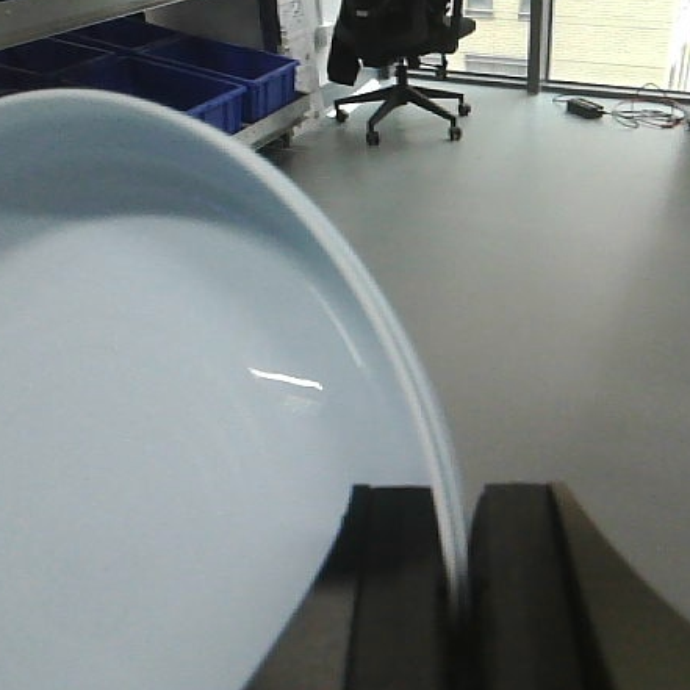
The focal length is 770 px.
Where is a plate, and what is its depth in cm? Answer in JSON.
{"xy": [185, 370], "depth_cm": 16.1}
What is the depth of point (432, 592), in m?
0.090
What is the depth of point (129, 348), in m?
0.163
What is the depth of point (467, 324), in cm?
206.7
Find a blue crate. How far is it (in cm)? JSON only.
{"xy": [213, 100], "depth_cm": 257.1}
